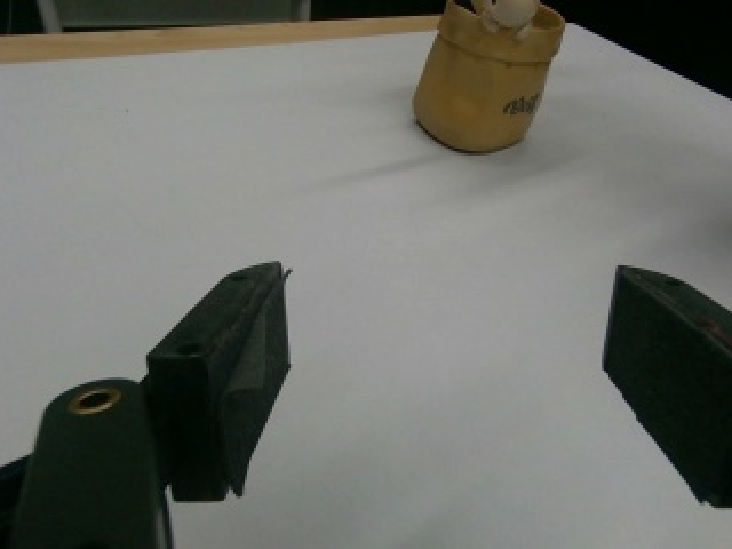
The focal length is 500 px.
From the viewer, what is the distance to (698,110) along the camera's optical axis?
0.444 meters

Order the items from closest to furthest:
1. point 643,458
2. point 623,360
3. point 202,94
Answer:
point 623,360
point 643,458
point 202,94

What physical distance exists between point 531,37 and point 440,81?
58 millimetres

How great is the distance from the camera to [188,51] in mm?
373

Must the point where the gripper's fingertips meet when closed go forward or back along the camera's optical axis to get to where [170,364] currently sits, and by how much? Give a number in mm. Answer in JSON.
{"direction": "back", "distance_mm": 44}

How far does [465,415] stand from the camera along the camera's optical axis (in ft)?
0.585

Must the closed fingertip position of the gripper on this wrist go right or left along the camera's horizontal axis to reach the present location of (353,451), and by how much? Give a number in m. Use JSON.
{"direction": "left", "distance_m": 0.021}

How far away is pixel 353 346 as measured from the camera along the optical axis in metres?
0.195

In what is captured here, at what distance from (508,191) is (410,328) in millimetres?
133

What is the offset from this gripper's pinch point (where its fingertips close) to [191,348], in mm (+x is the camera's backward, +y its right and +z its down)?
(42, -41, 3)

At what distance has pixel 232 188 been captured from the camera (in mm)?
257

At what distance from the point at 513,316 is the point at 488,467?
0.075 meters

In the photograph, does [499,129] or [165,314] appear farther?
[499,129]

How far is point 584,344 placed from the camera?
212 mm

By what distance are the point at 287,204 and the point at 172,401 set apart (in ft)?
0.629

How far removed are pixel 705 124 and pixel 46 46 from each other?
1.780 feet

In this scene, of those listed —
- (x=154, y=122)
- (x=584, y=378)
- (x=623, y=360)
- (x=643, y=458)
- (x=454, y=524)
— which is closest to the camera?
(x=623, y=360)

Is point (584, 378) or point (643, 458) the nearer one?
point (643, 458)

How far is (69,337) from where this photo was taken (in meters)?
0.181

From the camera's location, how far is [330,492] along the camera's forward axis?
0.153m

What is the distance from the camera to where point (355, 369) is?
0.187 meters

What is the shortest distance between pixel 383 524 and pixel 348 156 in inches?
8.19

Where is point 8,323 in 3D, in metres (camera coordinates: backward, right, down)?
(-0.182, -0.125, 0.017)

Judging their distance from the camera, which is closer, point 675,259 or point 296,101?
point 675,259

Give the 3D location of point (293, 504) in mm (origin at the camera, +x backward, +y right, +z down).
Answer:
(-149, -21, 68)

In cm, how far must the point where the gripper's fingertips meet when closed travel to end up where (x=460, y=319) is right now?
10.3

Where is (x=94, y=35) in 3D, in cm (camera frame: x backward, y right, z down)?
(-41.0, -21.6, -19.1)
